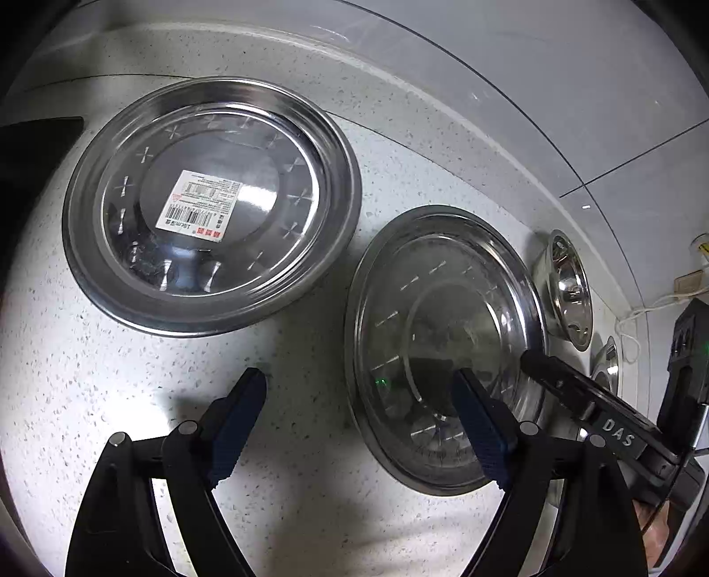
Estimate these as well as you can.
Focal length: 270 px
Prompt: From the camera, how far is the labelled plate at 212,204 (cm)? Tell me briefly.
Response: Roughly 13.4 centimetres.

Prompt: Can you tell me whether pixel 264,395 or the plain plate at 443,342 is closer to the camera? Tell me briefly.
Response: Looks like pixel 264,395.

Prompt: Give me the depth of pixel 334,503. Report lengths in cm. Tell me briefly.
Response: Its depth is about 11.6 centimetres.

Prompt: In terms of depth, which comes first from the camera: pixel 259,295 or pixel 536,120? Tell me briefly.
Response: That's pixel 259,295.

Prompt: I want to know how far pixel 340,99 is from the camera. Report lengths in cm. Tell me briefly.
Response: About 18.3 centimetres.

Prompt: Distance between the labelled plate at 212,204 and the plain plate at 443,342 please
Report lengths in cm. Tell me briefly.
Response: Around 16.3 centimetres.

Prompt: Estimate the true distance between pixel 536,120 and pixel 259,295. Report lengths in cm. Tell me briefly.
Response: It's about 25.6 centimetres.

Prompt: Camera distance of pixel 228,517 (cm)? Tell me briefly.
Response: Looks like 9.1 centimetres.

